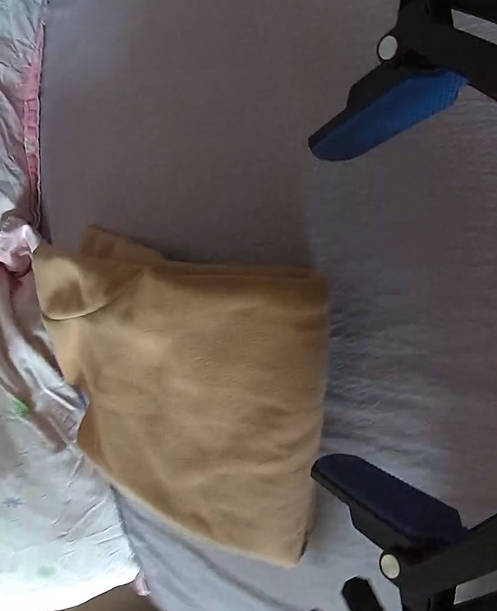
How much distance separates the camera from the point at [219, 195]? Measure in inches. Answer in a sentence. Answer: The point at [219, 195] sits about 8.0 inches away.
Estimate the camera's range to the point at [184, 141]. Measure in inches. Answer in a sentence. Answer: It's roughly 8.2 inches from the lens.
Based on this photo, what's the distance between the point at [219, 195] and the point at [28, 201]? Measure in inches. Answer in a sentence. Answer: My estimate is 9.4 inches.
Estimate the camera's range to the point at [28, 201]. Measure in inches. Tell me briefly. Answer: 12.2 inches, roughly.
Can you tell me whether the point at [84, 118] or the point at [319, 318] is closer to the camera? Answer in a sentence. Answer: The point at [319, 318] sits closer.
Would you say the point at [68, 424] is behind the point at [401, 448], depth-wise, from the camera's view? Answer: Yep.
